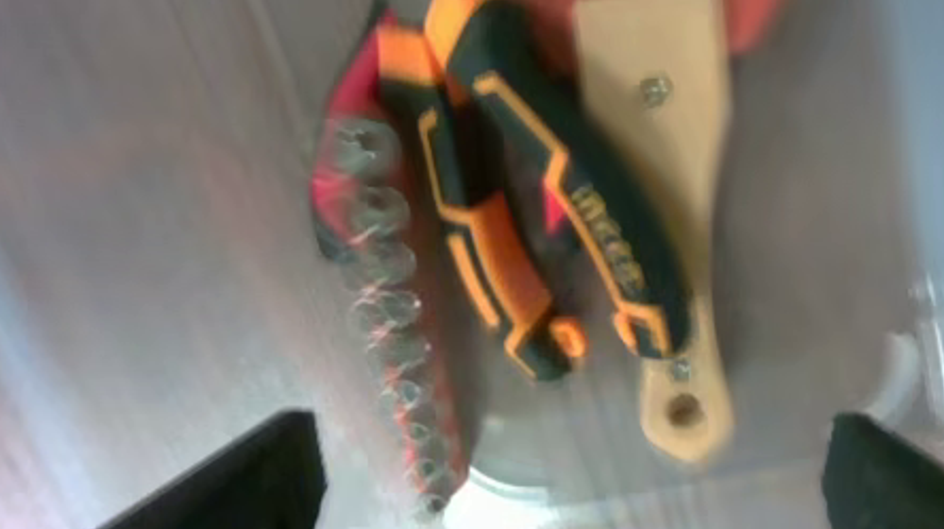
- If the photo is flipped horizontally, on which side of the pliers near (466, 88) would the wooden handle near (649, 26) appear: right or left?
- left
- If you removed whichever of the wooden handle near (649, 26) or the pliers near (466, 88) is further left in the image, which would remain?
- the wooden handle
